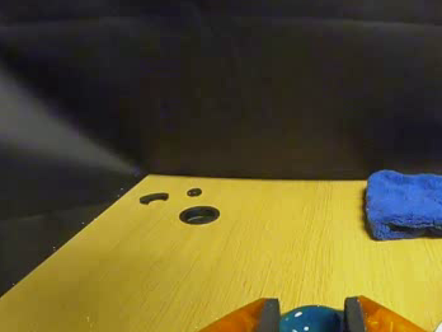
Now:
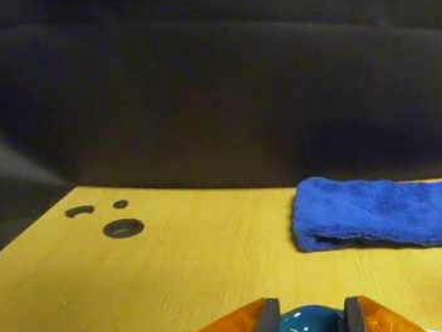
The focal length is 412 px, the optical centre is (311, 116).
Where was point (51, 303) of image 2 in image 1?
[127, 284]
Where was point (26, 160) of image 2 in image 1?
[100, 148]
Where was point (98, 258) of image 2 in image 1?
[171, 245]
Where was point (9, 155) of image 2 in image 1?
[83, 143]
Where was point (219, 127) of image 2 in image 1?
[297, 120]
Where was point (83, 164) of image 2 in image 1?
[158, 153]
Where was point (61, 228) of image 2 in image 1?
[135, 214]
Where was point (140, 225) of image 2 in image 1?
[215, 213]
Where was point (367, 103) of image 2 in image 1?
[441, 100]
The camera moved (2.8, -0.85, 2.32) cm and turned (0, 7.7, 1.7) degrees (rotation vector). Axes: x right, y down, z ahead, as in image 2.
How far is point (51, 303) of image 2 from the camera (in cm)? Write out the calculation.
Match in image 1: (127, 284)
Lens distortion: too large to triangulate
Estimated depth: about 30.2 cm
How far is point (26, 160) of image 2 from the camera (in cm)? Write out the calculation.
Match in image 1: (100, 148)
Lens distortion: too large to triangulate
Estimated depth: about 52.5 cm
